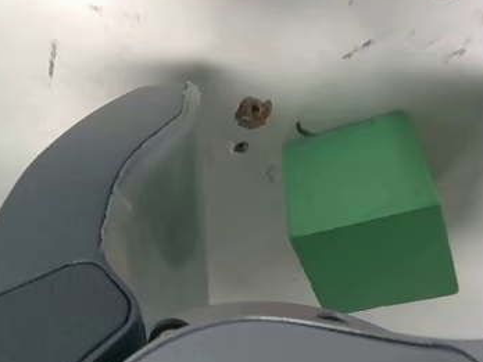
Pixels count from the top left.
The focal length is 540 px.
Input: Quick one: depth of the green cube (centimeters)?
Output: approx. 13.8 centimeters
